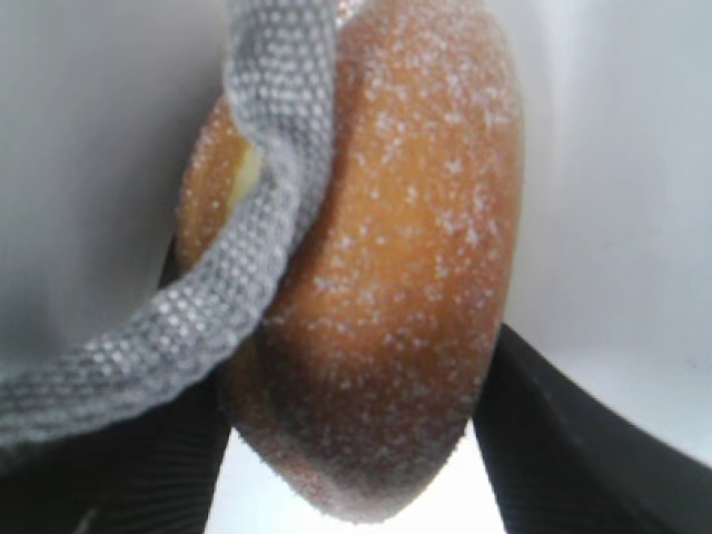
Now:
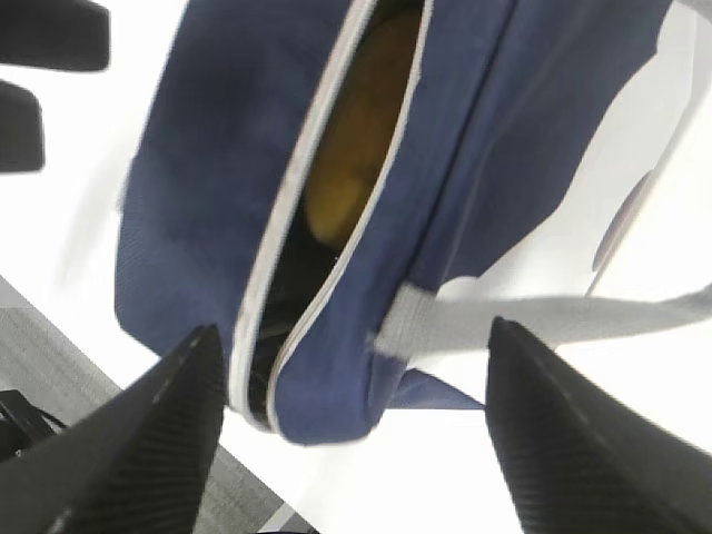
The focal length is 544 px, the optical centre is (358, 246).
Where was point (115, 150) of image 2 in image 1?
out of view
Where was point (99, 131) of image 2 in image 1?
out of view
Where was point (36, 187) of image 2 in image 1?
out of view
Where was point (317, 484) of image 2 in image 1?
out of view
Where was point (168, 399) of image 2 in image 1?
on the gripper
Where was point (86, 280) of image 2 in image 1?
out of view
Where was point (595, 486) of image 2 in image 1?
on the gripper
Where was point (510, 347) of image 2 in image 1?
on the gripper
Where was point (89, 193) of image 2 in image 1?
out of view
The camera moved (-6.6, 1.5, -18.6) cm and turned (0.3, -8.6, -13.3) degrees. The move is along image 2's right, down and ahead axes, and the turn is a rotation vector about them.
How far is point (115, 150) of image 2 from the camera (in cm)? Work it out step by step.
In image 1: out of view, so can't triangulate
Depth by eye ~ 53.5 cm
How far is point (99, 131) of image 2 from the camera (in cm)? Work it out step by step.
In image 1: out of view, so can't triangulate
Depth by eye ~ 54.9 cm
